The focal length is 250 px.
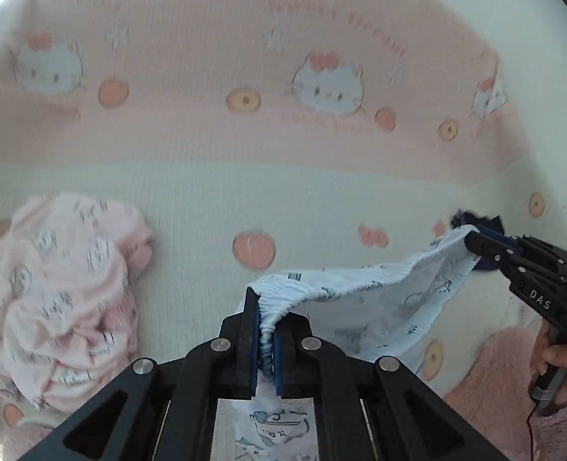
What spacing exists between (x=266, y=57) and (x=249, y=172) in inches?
10.99

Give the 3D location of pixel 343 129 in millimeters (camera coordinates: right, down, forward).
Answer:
(135, -222, 512)

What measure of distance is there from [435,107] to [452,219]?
14.49 inches

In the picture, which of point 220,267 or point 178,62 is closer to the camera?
point 220,267

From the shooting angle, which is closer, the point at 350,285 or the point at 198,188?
the point at 350,285

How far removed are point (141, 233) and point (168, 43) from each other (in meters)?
0.400

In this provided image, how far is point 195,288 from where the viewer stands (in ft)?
0.878

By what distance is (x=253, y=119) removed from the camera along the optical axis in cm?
45.0

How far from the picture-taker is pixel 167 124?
1.282 feet

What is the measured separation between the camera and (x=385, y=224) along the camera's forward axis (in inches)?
15.78

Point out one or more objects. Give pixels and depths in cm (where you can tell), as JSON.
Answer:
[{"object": "crumpled pink garment", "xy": [60, 297], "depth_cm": 16.6}, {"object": "fuzzy pink sleeve", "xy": [492, 371]}, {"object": "pale blue shorts", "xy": [374, 297]}]

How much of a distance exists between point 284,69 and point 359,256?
412mm

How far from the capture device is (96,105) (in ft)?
1.187

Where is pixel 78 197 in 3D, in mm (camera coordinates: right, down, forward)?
(-275, -46, 251)

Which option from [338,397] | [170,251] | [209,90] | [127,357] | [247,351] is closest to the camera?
[338,397]

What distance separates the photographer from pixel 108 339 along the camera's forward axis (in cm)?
17.1

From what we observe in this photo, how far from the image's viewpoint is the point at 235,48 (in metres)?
0.405

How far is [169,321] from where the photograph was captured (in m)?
0.238
